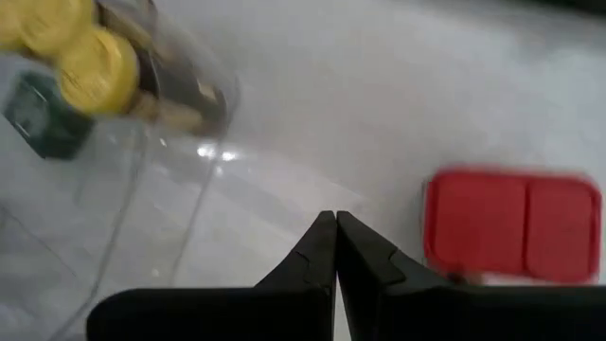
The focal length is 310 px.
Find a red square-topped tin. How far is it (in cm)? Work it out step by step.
Location: (511, 225)
Edges: (508, 276), (515, 172)
Apparent size = sqrt((515 - 508)**2 + (276 - 172)**2) = 104 px
Real size ~ 4.4 cm
Distance = focal length * real size / apparent size = 310 * 4.4 / 104 = 13.1 cm
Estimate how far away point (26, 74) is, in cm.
32.3
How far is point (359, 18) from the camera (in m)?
0.241
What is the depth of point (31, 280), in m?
0.345
